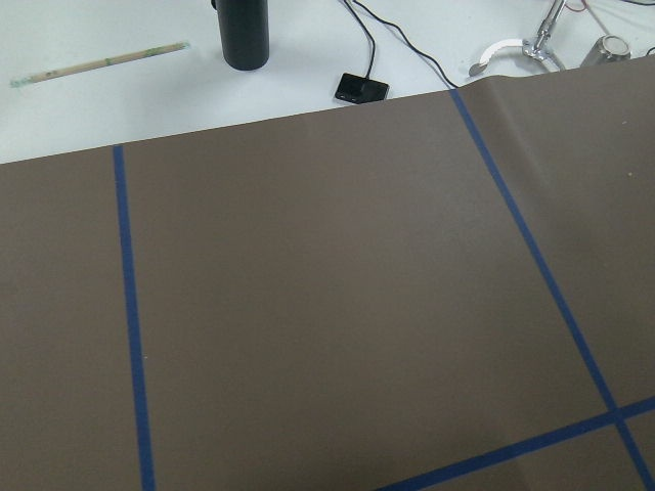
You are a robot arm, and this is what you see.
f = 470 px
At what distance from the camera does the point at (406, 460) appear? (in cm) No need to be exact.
40
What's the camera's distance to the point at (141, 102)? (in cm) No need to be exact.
68
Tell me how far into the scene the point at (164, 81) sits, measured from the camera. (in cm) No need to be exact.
70
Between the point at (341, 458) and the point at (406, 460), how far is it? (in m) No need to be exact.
0.06
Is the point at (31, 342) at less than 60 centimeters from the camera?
Yes.
